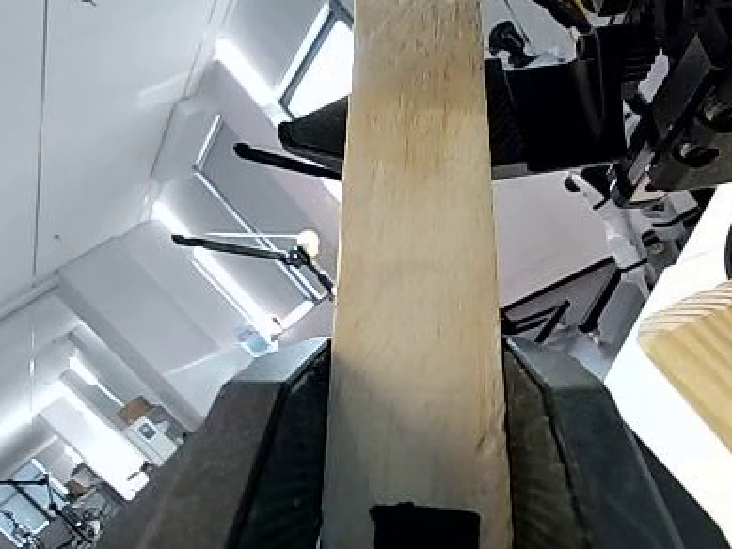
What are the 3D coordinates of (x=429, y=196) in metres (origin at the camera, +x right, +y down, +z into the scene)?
(0.012, -0.014, 0.103)

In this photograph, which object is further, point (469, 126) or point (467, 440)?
point (469, 126)

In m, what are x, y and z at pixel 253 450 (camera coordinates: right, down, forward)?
(-0.012, 0.020, 0.064)

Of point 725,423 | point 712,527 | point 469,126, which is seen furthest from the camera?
point 725,423

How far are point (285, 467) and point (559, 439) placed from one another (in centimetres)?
3.2

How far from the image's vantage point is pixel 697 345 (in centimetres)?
18.4

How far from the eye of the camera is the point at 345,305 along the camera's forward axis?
0.313 ft

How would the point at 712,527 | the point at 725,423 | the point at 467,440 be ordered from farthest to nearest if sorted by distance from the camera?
1. the point at 725,423
2. the point at 467,440
3. the point at 712,527

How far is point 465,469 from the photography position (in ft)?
0.25

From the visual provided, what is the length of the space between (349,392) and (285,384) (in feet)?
0.05

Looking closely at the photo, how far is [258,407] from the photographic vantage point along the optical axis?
0.229ft

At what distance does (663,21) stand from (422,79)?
2.49 inches

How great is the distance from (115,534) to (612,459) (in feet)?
0.17

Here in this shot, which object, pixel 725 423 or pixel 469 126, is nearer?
pixel 469 126

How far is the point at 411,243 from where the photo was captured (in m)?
0.10

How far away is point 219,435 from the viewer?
67 millimetres

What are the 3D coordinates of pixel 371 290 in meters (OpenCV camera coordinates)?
(0.001, 0.003, 0.096)

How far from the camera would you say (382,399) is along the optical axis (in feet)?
0.28

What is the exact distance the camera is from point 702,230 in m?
0.81

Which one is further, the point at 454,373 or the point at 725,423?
the point at 725,423

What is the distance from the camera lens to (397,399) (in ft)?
0.28

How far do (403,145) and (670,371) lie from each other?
145 millimetres

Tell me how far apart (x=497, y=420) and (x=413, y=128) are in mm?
57
